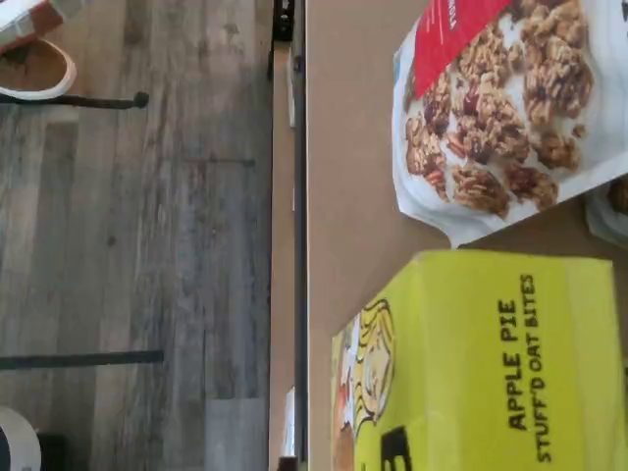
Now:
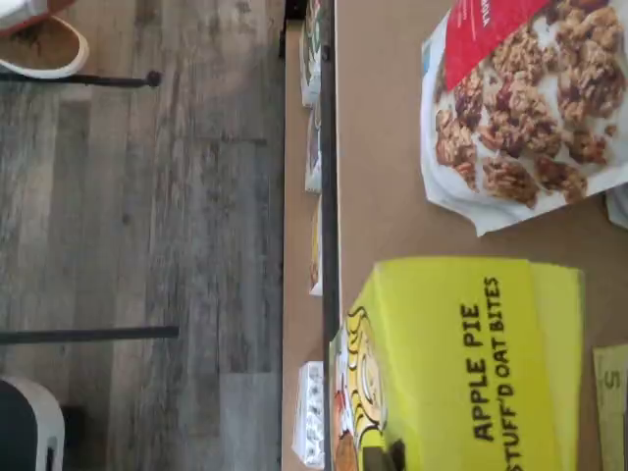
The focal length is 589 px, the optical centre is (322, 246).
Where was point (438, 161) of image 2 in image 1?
[408, 171]
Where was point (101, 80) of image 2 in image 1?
[88, 102]
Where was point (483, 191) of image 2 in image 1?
[453, 201]
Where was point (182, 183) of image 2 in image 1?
[168, 204]
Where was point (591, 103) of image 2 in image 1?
[558, 103]
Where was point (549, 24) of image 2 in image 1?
[514, 22]
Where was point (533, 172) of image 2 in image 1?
[502, 179]
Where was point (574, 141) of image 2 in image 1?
[542, 144]
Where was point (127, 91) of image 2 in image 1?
[114, 113]
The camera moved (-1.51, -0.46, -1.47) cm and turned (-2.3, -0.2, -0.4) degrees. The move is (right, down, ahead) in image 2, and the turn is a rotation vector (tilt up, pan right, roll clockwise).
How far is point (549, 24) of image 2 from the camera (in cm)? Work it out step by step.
Same point in image 1: (514, 22)
Lens distortion: small
Without the rotation = (514, 22) rotated by (2.3, 0.2, 0.4) degrees = (521, -4)
Disparity in x = 521 − 549 = -28 px
Pixels from centre = 521 − 322 = 199 px
Depth = (focal length × move right − pixels from centre × move ahead) ÷ disparity = (589 × (-1.51) − 199 × (-1.47)) ÷ (-28) = (-889.39 − (-292.53)) ÷ (-28) = -596.86 ÷ (-28) = 21.3 cm
